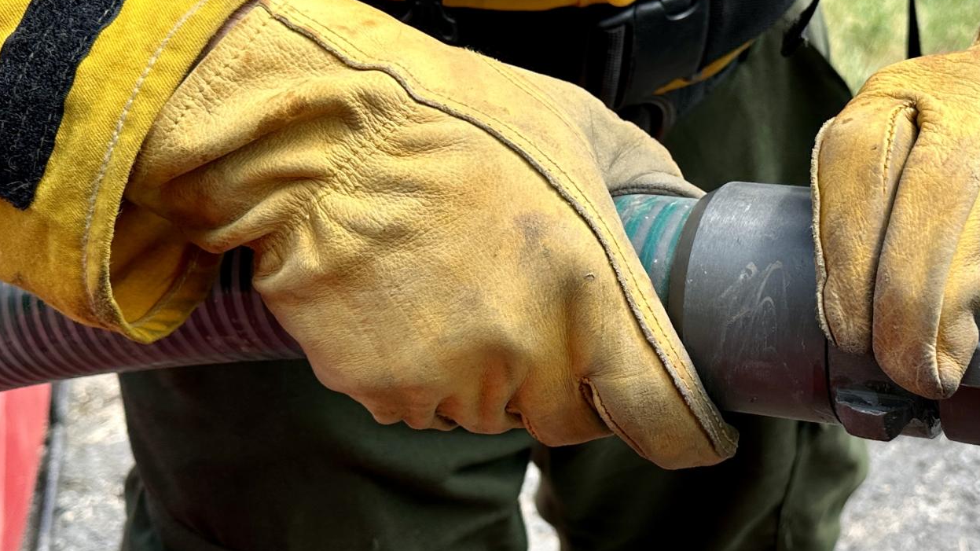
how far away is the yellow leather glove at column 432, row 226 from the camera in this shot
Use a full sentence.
Looking through the camera, the yellow leather glove at column 432, row 226 is about 80.9cm away.

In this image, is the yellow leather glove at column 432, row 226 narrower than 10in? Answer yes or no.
Yes

